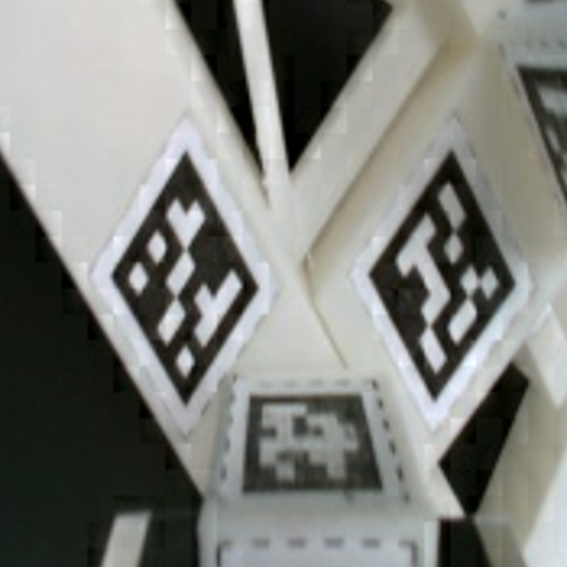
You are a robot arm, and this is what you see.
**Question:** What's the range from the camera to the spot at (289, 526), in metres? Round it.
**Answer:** 0.06

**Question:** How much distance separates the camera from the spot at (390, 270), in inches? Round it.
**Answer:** 4

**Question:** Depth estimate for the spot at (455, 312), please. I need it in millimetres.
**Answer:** 99

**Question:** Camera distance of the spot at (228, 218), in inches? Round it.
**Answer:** 4

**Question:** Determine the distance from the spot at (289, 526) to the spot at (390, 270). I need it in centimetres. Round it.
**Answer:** 4

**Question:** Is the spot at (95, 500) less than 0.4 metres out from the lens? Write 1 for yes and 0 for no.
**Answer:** 1

